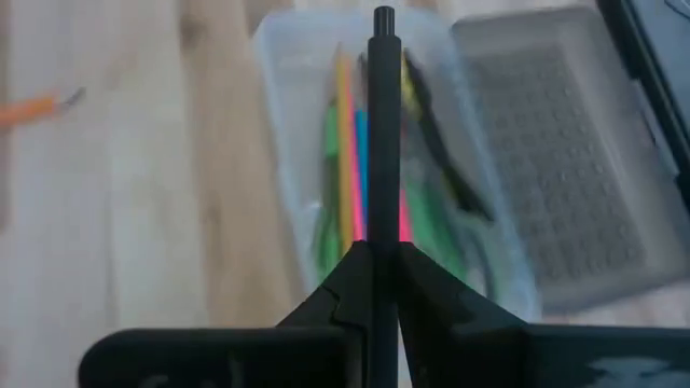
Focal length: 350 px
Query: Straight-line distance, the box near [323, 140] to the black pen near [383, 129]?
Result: ~13.3 cm
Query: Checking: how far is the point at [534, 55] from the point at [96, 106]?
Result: ~31.4 cm
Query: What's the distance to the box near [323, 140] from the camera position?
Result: ~22.4 cm
